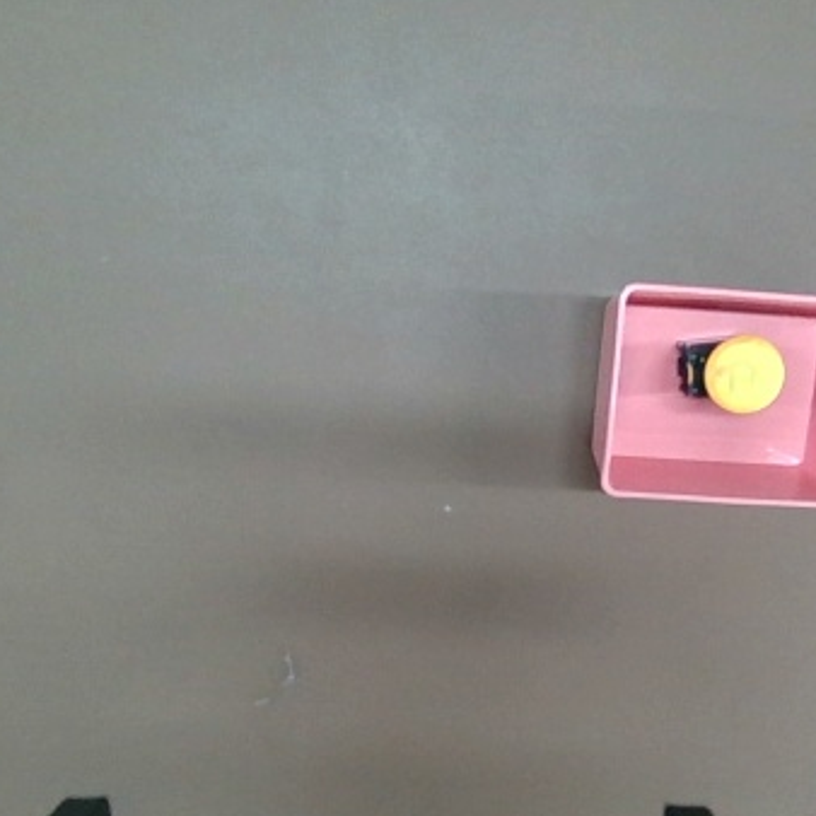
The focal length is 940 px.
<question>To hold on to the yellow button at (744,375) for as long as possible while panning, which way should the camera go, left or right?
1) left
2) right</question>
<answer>2</answer>
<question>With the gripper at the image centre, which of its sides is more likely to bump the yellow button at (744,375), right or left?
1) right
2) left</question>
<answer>1</answer>
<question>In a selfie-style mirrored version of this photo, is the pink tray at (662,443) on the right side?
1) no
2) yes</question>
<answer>1</answer>
